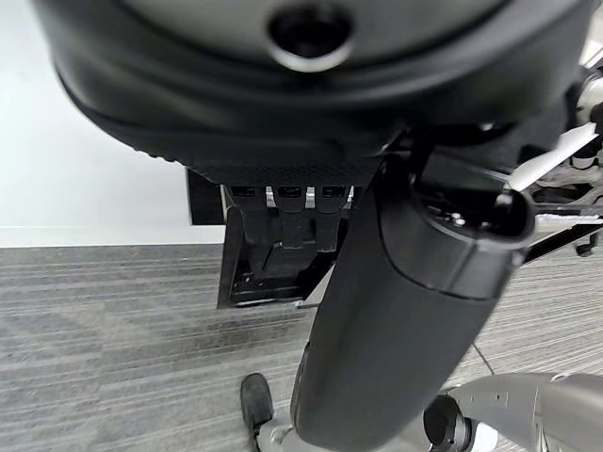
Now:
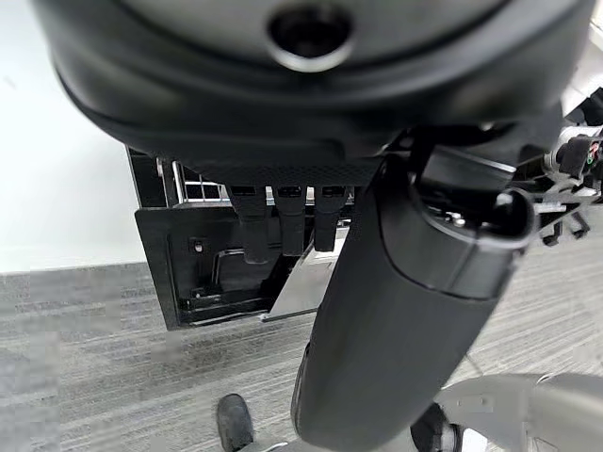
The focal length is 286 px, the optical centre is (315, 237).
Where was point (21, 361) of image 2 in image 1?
[71, 326]
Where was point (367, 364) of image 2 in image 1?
on the gripper
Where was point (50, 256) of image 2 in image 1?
[100, 233]
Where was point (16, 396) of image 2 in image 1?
[65, 358]
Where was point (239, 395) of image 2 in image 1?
[262, 375]
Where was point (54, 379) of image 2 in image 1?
[99, 344]
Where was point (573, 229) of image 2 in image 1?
out of view
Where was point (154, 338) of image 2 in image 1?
[189, 315]
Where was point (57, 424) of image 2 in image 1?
[100, 385]
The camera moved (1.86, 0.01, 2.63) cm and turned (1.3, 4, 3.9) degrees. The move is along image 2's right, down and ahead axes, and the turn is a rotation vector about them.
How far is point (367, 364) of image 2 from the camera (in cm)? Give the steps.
Same point in image 1: it moves with the camera, so can't triangulate
Estimated depth ≈ 7.2 cm
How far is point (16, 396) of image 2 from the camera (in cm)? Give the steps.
Same point in image 1: (65, 358)
Lens distortion: too large to triangulate
Estimated depth ≈ 51.6 cm
